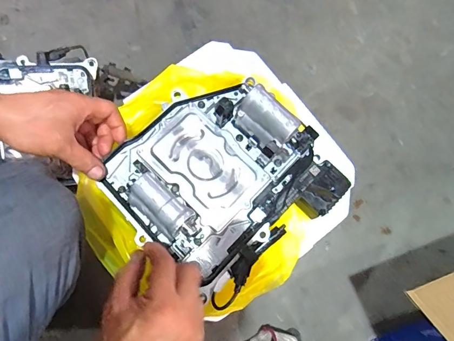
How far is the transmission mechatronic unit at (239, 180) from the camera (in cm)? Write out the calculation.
Edges: (138, 245), (285, 107)
Real size ~ 23.1 cm
Apparent size = sqrt((285 - 138)**2 + (245 - 107)**2) = 202 px
Focal length ~ 360 px
Distance from the camera = focal length * real size / apparent size = 360 * 23.1 / 202 = 41.2 cm
